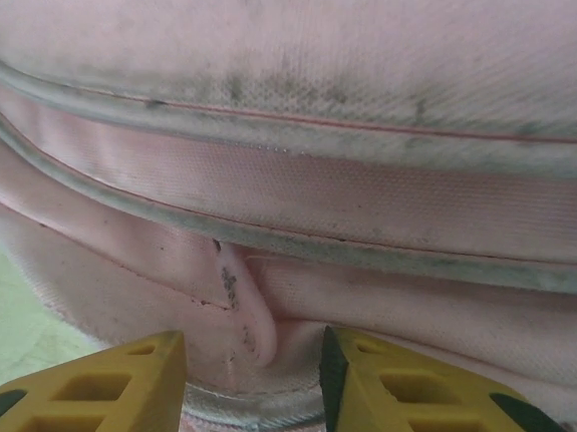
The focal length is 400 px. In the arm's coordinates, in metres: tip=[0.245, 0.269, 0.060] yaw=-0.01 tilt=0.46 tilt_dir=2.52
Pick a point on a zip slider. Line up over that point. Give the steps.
Zip slider: at (254, 323)
Going straight down, the gripper lands at: (266, 334)
Gap right in the image ≈ -0.004 m
Gap up in the image ≈ 0.002 m
Image right, in the arm's axes = (cos(yaw), sin(yaw)) = (cos(-0.01), sin(-0.01)) = (1.000, -0.010)
Image up, in the arm's axes = (-sin(yaw), cos(yaw)) = (0.010, 1.000)
Move = gap right · image right + gap up · image up = -0.004 · (1.000, -0.010) + 0.002 · (0.010, 1.000) = (-0.004, 0.002) m
New position = tip + move = (0.245, 0.269) + (-0.004, 0.002) = (0.241, 0.271) m
Length of the move = √((-0.004)² + 0.002²) = 0.004 m
Lined up already (within 0.02 m)? 0.004 < 0.02, so yes
